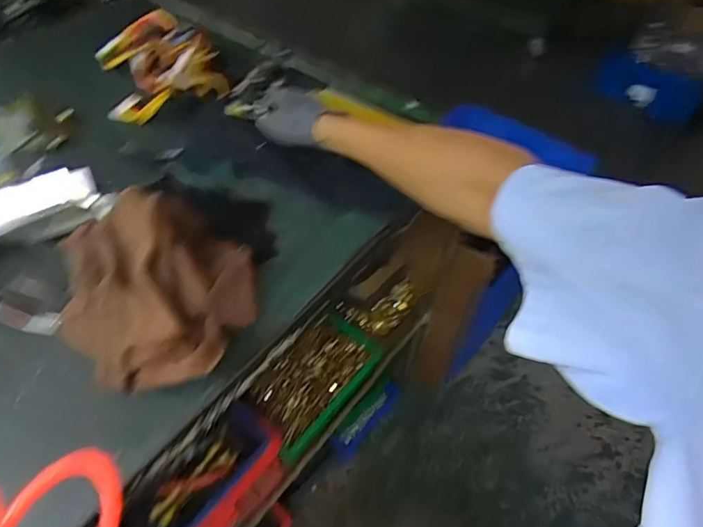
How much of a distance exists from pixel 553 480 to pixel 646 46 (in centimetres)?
197.3

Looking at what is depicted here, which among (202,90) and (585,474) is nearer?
(202,90)

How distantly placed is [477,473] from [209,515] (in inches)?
28.38

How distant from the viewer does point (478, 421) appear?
1.199m

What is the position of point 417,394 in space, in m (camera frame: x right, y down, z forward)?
(0.166, 0.330, 1.206)

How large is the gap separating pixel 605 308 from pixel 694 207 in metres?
0.088

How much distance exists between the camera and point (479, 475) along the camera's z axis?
3.745 ft

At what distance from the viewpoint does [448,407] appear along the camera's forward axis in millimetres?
1206

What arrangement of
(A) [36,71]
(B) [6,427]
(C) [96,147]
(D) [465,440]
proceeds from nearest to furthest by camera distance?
(B) [6,427] → (C) [96,147] → (A) [36,71] → (D) [465,440]

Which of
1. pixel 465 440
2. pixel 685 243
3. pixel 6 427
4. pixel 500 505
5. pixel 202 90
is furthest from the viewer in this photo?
pixel 465 440

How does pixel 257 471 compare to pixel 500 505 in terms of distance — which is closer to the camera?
pixel 257 471

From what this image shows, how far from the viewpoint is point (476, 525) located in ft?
3.346

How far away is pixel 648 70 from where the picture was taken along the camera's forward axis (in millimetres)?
2135

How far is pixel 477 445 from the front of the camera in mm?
1172

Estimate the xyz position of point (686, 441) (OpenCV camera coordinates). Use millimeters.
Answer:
(175, 93, 249)

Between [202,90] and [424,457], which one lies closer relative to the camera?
[202,90]

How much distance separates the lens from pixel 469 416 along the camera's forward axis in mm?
1203

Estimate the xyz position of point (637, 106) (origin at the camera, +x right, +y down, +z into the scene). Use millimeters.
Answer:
(1395, -766, 2320)

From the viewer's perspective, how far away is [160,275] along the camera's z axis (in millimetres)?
444

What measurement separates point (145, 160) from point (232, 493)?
467mm

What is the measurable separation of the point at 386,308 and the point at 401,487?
446mm

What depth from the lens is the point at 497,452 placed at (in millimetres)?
1166

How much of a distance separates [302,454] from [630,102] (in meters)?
2.339
